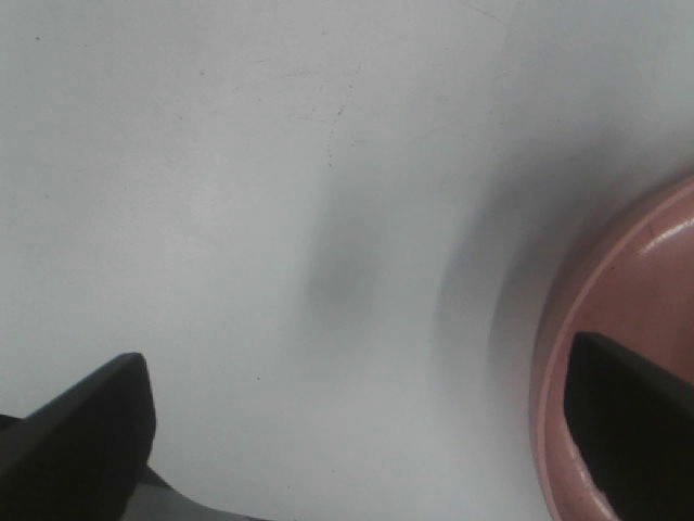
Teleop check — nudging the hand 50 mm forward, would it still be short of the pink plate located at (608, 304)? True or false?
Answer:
True
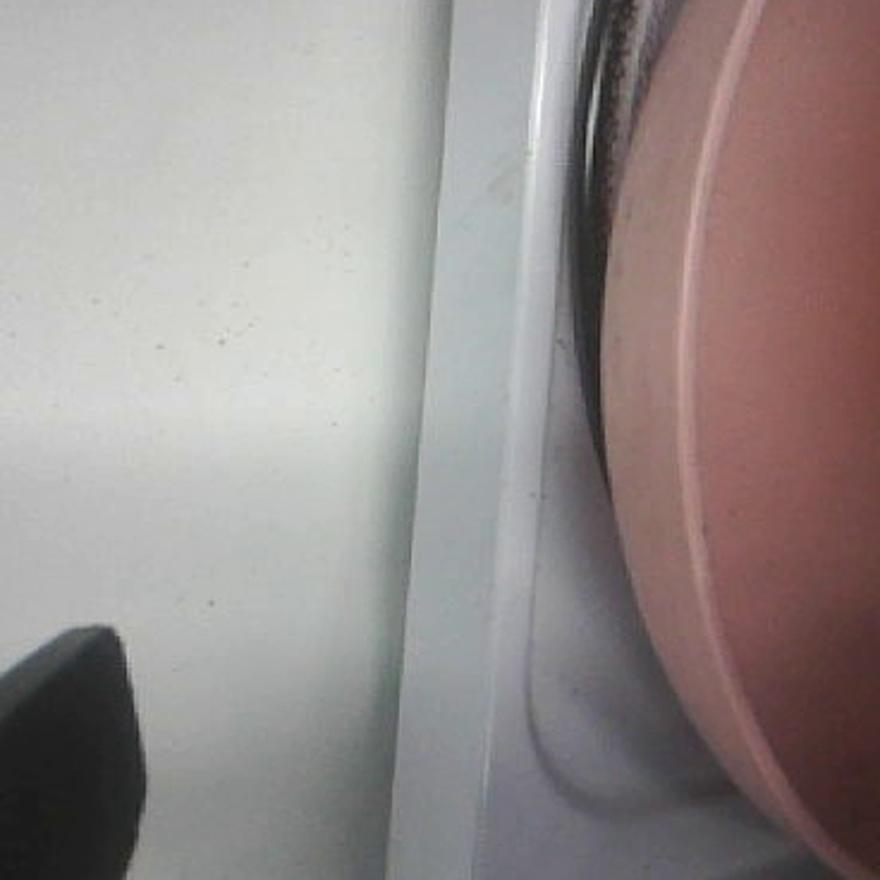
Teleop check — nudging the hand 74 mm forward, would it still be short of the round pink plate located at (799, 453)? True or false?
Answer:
True
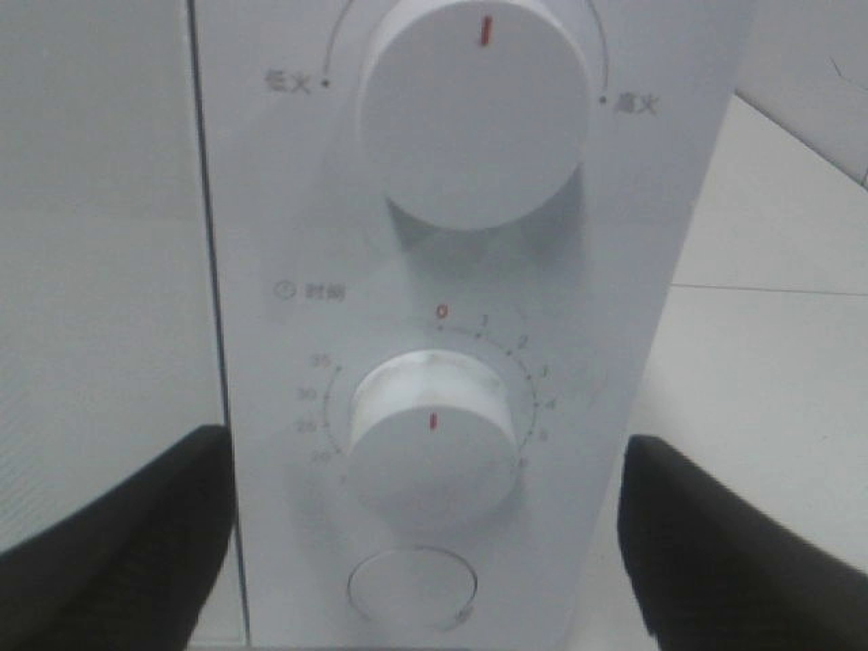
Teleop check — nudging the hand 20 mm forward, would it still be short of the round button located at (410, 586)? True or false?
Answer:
True
